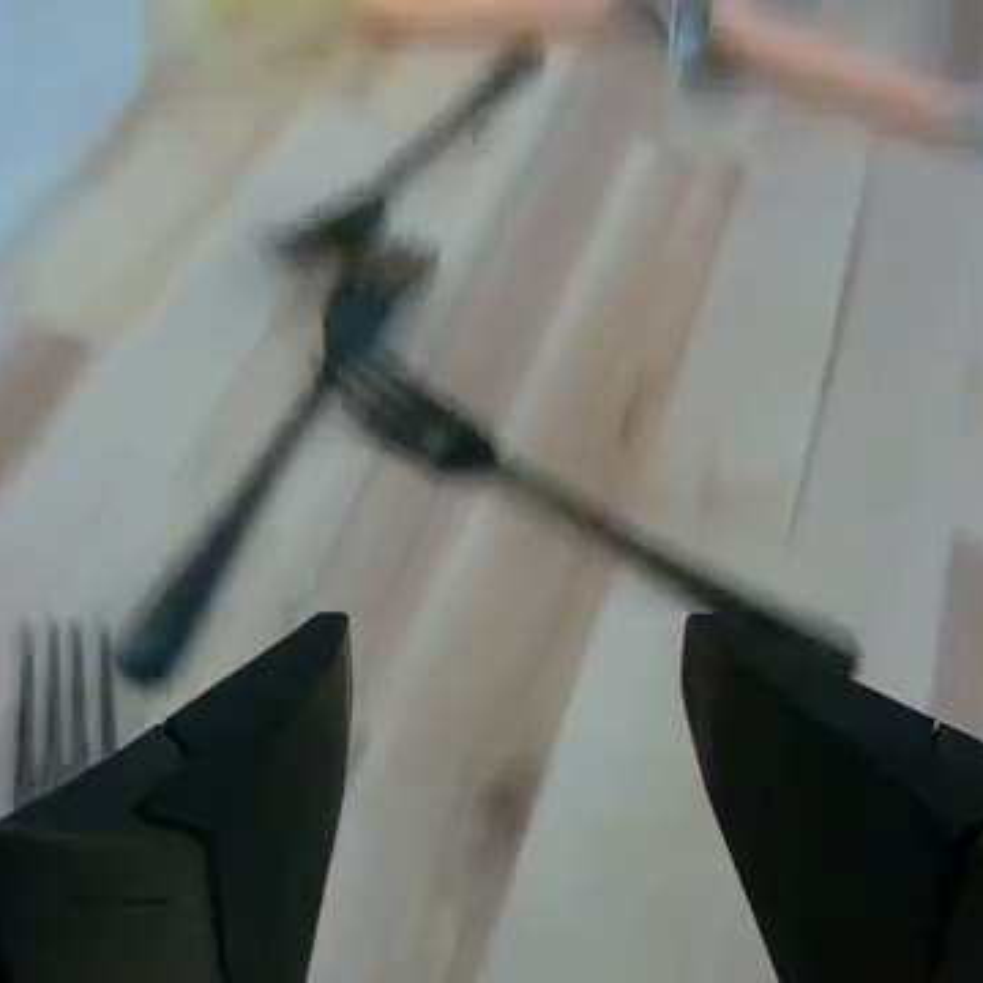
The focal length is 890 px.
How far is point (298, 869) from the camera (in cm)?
8.2
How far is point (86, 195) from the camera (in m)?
0.326
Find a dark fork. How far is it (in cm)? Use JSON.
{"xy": [402, 410], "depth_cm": 27.4}
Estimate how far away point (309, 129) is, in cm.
34.8
